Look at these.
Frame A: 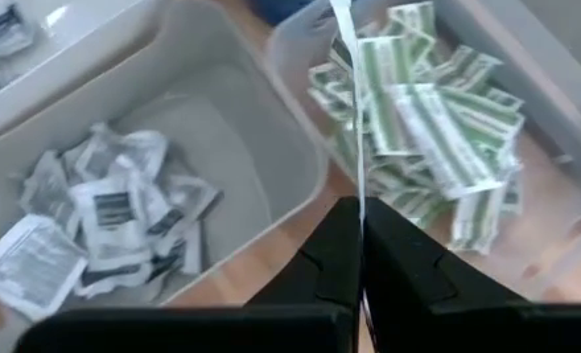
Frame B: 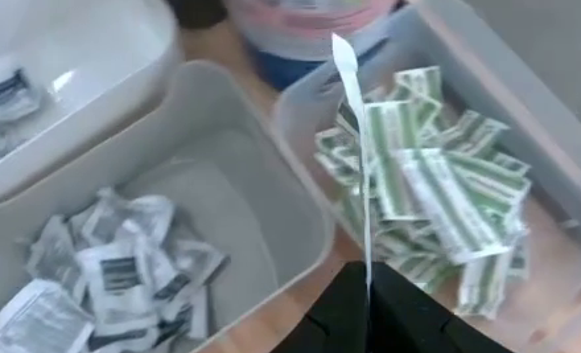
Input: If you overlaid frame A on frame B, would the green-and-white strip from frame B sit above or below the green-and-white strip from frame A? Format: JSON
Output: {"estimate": "below"}
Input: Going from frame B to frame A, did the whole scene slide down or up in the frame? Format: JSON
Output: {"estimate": "up"}
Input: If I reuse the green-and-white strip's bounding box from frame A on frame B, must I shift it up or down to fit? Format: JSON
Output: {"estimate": "down"}
